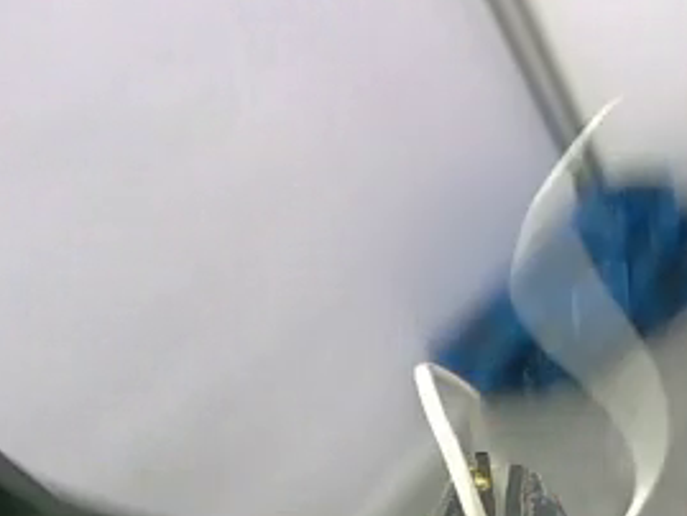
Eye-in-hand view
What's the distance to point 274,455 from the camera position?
roughly 87.1 cm
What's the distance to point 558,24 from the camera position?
roughly 90.2 cm
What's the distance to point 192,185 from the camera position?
roughly 80.1 cm
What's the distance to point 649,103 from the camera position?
roughly 87.6 cm
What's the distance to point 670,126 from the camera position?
roughly 87.3 cm
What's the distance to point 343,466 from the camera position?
roughly 90.8 cm
